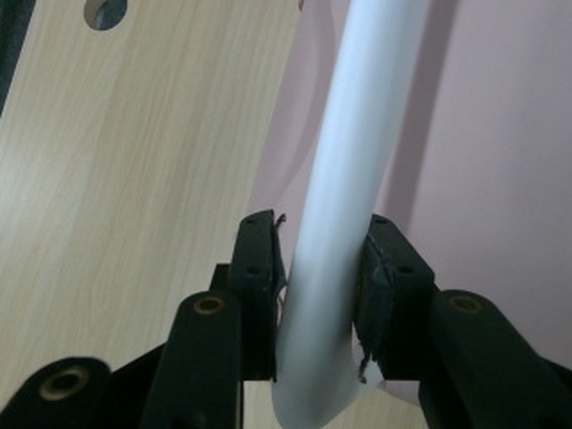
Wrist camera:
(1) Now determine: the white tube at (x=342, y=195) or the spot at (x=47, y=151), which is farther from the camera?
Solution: Looks like the spot at (x=47, y=151).
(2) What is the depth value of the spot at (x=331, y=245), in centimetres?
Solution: Roughly 9.2 cm.
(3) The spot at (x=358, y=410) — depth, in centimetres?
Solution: Approximately 30.6 cm.
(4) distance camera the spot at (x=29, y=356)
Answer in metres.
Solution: 0.359 m from the camera.
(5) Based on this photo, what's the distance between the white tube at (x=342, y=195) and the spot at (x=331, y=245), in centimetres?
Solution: Somewhere around 1.2 cm.
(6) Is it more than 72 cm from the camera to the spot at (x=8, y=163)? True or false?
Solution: False
